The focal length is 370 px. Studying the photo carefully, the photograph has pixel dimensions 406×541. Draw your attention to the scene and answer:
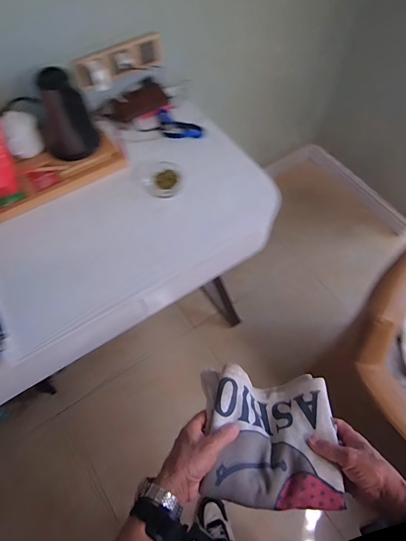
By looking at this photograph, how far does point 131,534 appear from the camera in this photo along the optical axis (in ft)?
1.43

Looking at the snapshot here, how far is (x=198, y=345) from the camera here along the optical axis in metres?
1.53

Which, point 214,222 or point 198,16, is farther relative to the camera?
point 198,16

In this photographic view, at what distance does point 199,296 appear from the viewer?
1597 millimetres

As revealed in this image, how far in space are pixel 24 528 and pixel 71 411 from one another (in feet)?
1.25

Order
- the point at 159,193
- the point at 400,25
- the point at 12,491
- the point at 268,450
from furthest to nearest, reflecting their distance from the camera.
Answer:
the point at 400,25 > the point at 12,491 > the point at 159,193 > the point at 268,450

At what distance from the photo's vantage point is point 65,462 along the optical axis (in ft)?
4.39

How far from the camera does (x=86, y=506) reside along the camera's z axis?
4.176 feet

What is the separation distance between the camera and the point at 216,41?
160.1 cm

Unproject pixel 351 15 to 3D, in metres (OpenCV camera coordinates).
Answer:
(0.620, -1.061, 1.524)

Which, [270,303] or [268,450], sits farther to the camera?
[270,303]

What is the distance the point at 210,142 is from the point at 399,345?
754 millimetres

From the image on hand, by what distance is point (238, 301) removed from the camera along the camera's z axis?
153.5 cm

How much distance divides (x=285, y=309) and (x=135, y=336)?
0.66 metres

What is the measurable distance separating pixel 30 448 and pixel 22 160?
1033 mm

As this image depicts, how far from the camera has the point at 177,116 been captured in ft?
3.64

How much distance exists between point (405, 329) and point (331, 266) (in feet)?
2.46

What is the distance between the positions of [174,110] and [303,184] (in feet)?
2.73

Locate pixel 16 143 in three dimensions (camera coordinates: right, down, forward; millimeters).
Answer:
(-472, -320, 925)

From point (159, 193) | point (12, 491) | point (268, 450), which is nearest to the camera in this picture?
point (268, 450)

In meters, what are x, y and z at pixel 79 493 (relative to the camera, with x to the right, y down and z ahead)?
(-0.434, 0.785, 1.289)

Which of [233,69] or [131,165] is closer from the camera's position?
[131,165]

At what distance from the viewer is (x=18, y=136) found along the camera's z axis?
36.43 inches
